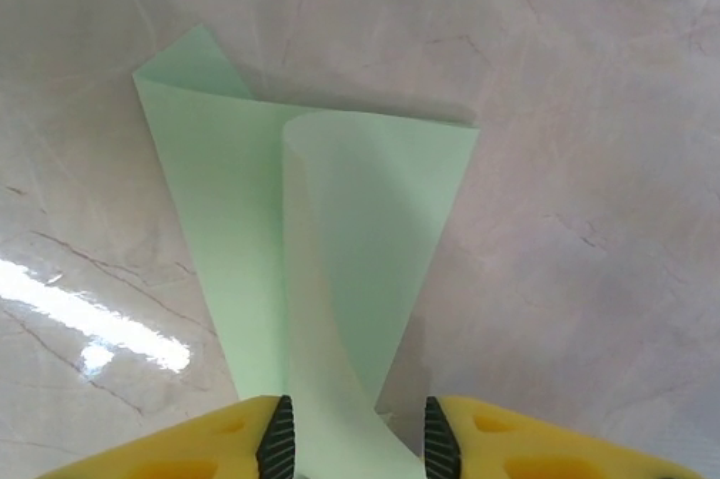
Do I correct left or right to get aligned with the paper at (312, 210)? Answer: left
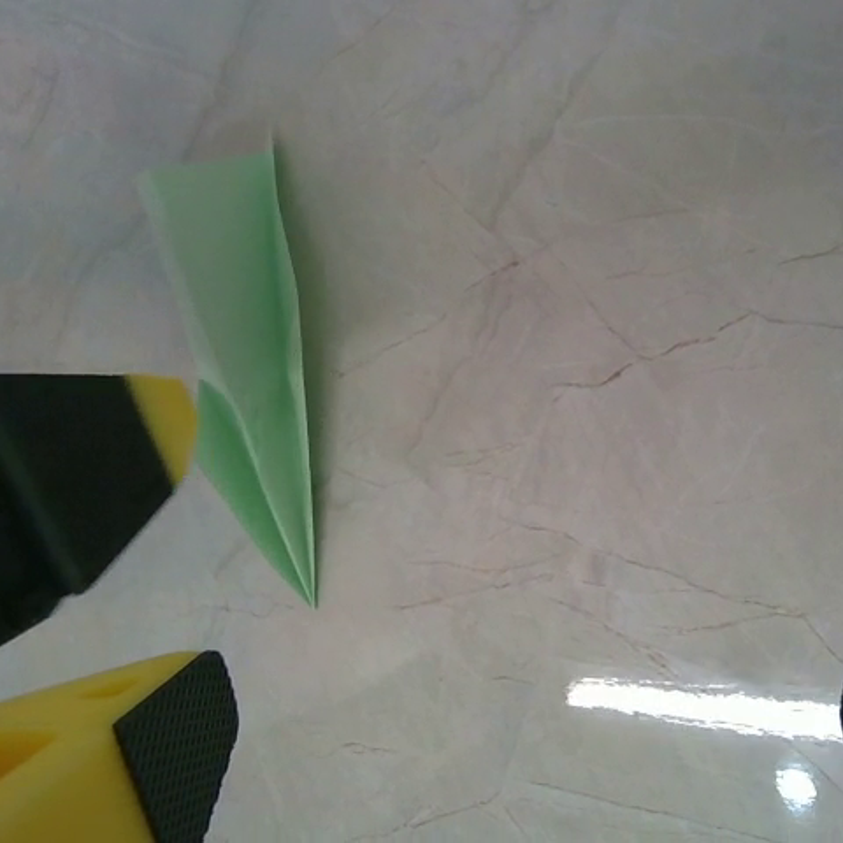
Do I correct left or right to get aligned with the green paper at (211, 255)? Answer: left
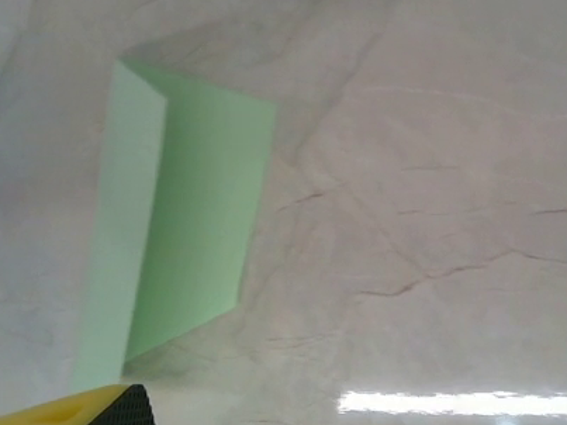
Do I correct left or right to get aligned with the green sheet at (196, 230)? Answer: left
